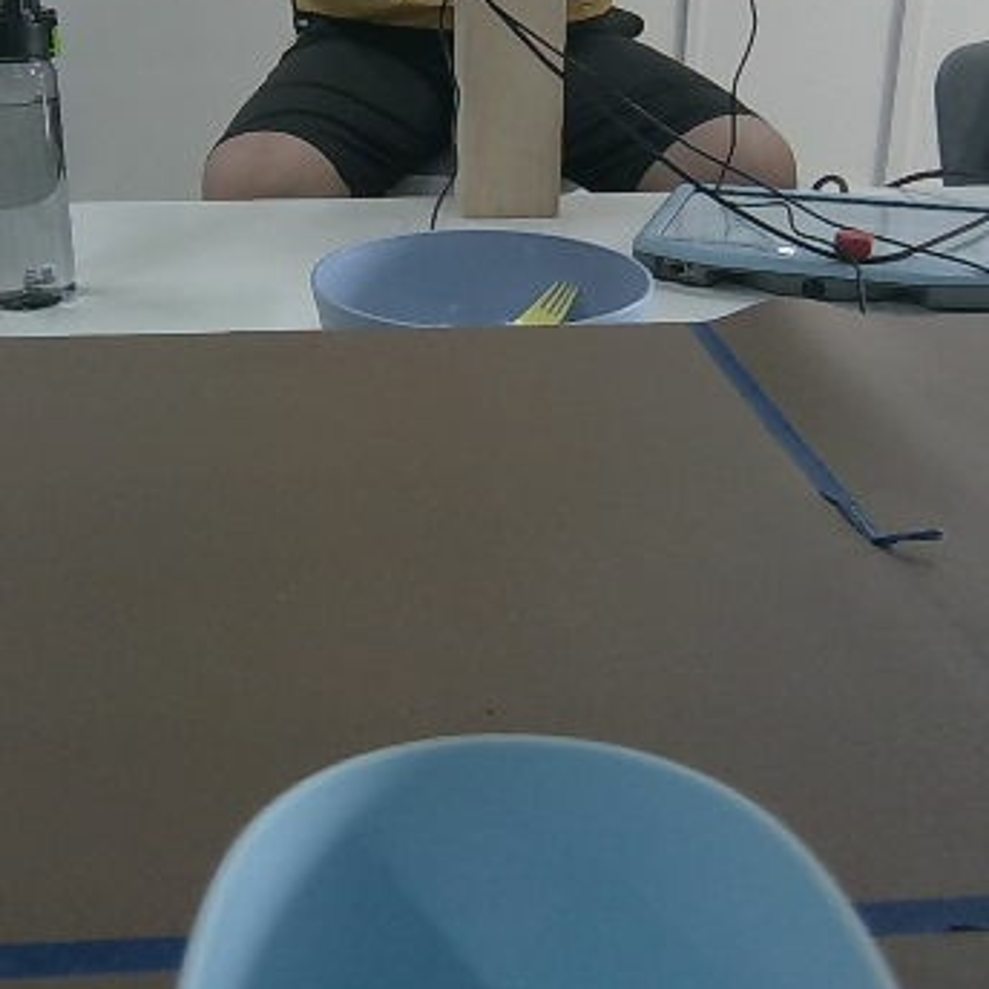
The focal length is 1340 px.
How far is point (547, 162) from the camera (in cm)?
124.1
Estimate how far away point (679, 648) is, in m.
0.403
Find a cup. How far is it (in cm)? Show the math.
Pixel: (527, 892)
Edge pixels: (217, 876), (829, 876)
Apparent span = 829 - 217 = 612 px
True span ≈ 8.1 cm
Depth = focal length * true span / apparent span = 1340 * 8.1 / 612 = 17.7 cm
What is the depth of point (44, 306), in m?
1.016
